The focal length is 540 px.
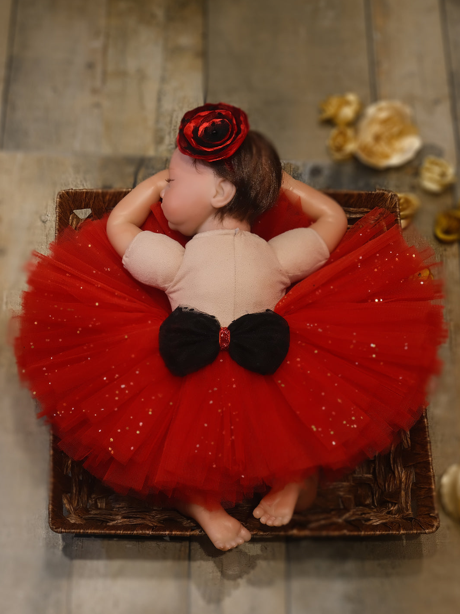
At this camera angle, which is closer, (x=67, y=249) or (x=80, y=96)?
(x=67, y=249)

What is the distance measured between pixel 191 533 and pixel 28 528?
10.0 inches

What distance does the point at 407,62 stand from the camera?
1158 mm

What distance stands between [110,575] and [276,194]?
62 cm

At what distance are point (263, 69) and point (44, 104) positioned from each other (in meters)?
0.45

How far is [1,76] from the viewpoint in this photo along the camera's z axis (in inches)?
42.4

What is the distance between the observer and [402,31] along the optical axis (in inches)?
46.1

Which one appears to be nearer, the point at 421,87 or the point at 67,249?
the point at 67,249

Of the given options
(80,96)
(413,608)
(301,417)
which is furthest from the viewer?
(80,96)

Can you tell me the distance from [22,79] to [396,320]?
0.86 m

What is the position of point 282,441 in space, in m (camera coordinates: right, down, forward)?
(0.07, 0.17, 0.68)

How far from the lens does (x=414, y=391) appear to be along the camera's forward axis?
2.40 feet

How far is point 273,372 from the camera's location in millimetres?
722

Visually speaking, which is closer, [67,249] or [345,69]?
[67,249]

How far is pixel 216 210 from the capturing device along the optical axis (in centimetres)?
77

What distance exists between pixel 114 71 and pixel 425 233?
686mm

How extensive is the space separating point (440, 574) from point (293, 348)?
1.46 ft

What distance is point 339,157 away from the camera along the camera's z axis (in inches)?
43.0

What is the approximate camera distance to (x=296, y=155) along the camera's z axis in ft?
3.59

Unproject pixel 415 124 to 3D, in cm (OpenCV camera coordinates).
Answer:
(38, -38, 112)

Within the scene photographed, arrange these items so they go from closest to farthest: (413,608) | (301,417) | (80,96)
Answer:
(301,417) < (413,608) < (80,96)

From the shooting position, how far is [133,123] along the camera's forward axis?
105cm

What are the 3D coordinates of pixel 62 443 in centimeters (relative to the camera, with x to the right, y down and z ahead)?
(-23, 19, 73)
